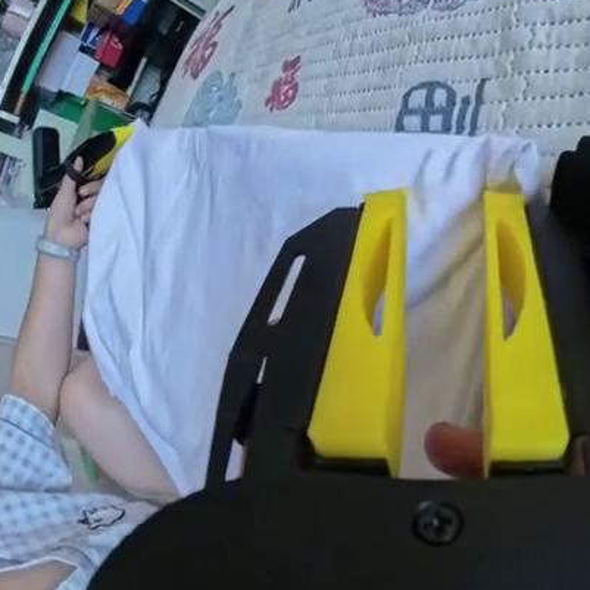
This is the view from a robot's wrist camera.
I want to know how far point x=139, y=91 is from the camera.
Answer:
About 2.193 meters.
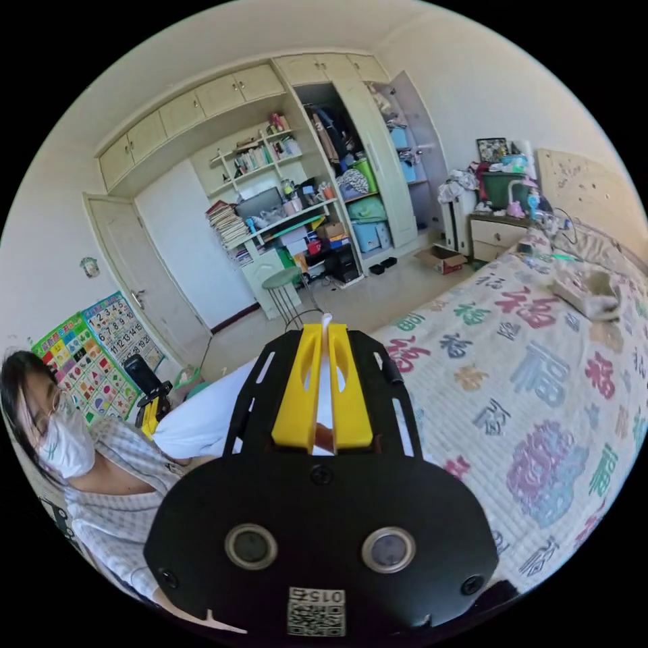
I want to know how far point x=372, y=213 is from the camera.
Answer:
About 1.747 meters.
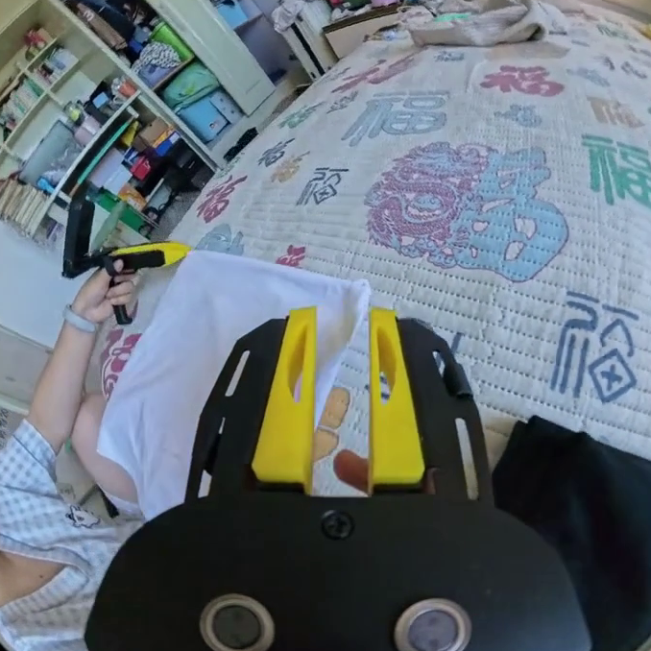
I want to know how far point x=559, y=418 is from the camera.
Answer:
About 0.131 meters.
